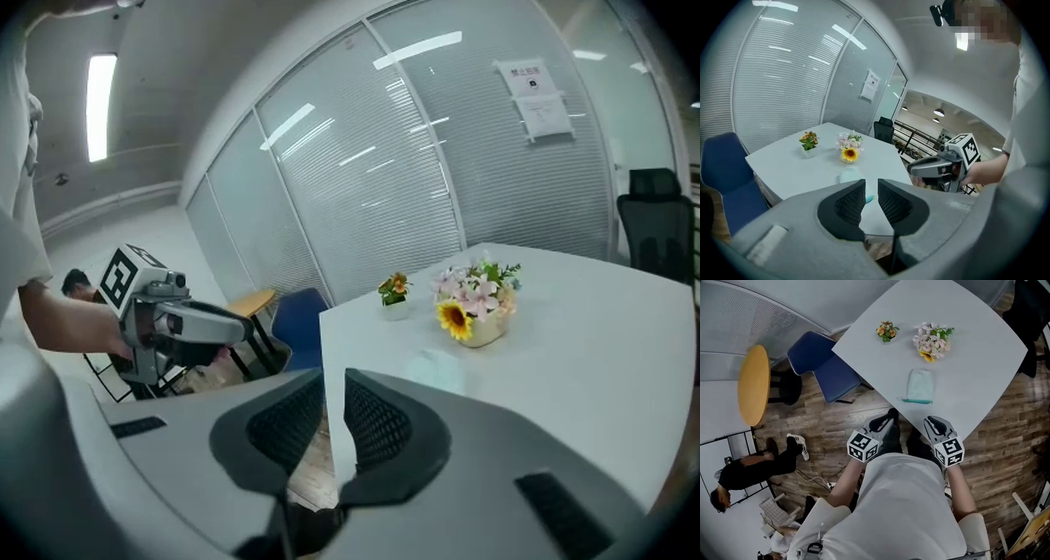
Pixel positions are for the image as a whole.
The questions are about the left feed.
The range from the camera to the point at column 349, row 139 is 101.6 centimeters.
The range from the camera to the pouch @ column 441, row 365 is 36.2 centimeters.
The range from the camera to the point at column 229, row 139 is 136.5 centimeters.
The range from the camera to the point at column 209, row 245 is 229.8 centimeters.
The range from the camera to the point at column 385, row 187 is 107.1 centimeters.
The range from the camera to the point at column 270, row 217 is 156.7 centimeters.
